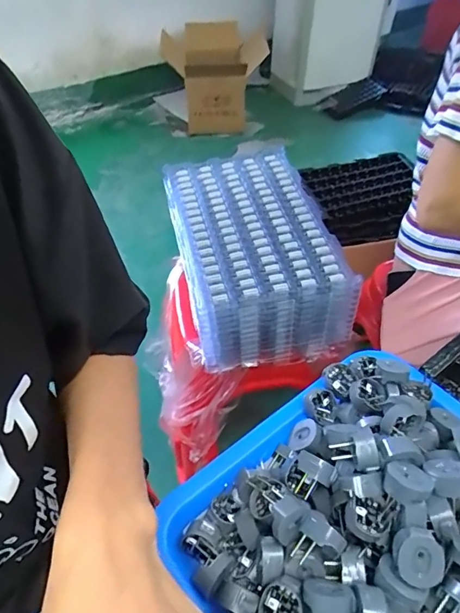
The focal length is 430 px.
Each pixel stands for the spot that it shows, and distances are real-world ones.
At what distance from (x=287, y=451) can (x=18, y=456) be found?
18.9 centimetres

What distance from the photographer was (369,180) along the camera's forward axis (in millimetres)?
1239

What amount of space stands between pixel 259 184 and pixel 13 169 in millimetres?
614

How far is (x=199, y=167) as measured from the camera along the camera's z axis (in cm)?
83.1

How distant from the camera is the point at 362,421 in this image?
13.37 inches

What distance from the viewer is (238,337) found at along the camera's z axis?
647mm

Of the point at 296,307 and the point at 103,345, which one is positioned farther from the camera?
the point at 296,307

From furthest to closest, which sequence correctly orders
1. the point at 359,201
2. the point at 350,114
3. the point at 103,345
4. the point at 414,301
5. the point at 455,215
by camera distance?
the point at 350,114
the point at 359,201
the point at 414,301
the point at 455,215
the point at 103,345

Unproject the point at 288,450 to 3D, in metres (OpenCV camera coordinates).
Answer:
(0.045, 0.112, 0.336)

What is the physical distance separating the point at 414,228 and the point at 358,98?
1979 millimetres

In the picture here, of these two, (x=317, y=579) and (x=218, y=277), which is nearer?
(x=317, y=579)

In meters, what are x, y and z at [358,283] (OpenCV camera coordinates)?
(0.181, -0.032, 0.614)

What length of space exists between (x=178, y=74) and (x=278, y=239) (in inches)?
72.28

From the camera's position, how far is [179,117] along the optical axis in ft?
7.662

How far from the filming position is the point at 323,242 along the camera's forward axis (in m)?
0.670

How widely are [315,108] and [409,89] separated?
24.83 inches

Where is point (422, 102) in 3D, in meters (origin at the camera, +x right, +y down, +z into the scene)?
(0.966, -1.023, 2.177)

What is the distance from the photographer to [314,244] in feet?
2.215

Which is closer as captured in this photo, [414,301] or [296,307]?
[296,307]

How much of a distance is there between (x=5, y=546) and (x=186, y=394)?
1.756 ft

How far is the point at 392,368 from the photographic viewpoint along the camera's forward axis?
0.351 meters

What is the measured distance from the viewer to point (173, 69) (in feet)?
7.306

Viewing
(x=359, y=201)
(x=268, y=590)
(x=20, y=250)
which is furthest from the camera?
(x=359, y=201)
